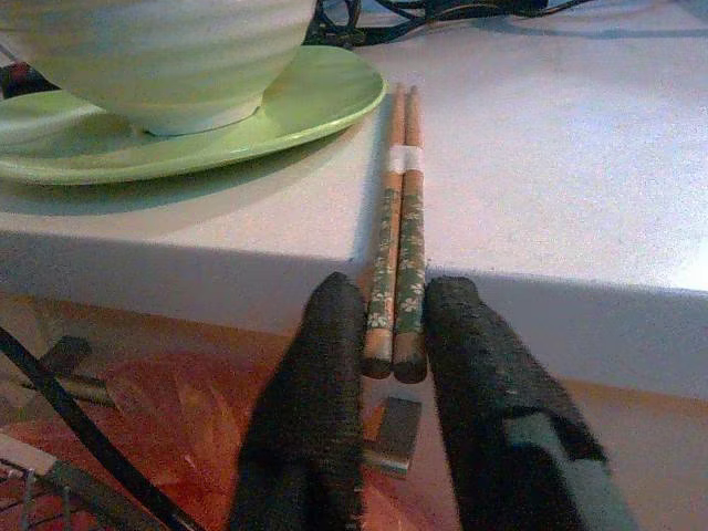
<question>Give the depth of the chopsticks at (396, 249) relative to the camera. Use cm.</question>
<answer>13.0</answer>
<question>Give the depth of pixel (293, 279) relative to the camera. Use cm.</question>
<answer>14.3</answer>
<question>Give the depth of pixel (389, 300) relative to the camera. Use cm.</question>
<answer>10.6</answer>
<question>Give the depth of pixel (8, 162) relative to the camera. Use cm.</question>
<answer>20.0</answer>
